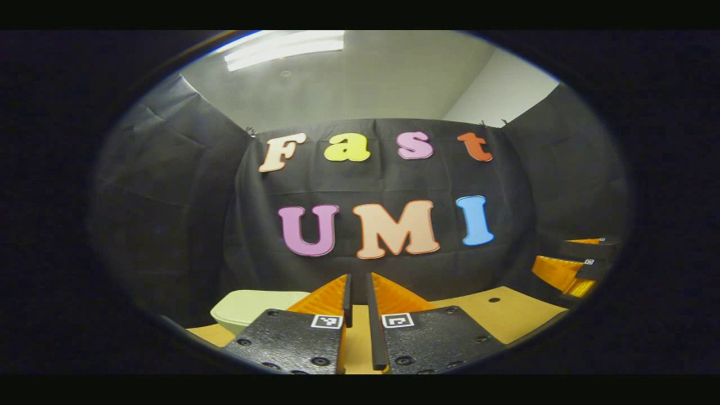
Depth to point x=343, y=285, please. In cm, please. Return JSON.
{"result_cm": 11.4}
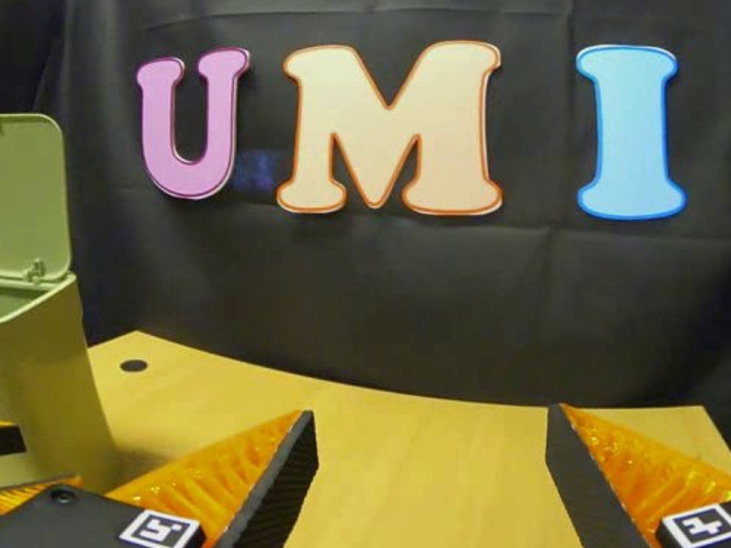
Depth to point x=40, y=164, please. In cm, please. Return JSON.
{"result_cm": 43.4}
